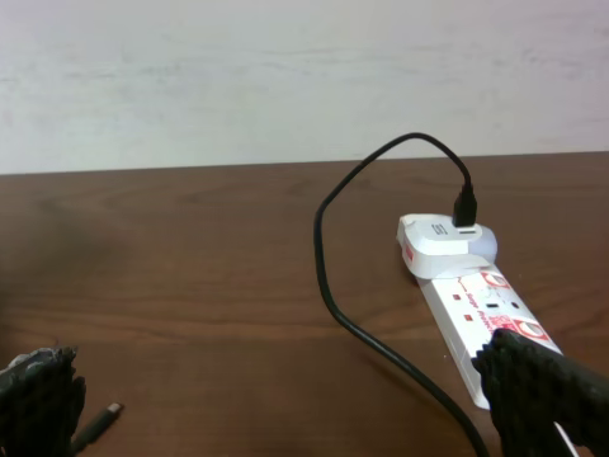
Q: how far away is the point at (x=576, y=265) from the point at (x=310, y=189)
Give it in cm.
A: 29 centimeters.
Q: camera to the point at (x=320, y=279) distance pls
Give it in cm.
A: 38 centimeters.
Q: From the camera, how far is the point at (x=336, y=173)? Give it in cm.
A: 58 centimeters.
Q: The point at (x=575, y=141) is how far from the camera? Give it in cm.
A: 61 centimeters.
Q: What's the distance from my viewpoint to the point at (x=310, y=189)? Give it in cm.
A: 53 centimeters.
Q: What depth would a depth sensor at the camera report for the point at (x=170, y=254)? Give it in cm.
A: 41 centimeters.
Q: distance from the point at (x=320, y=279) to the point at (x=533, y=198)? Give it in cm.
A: 29 centimeters.
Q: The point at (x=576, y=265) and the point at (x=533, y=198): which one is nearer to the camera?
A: The point at (x=576, y=265).
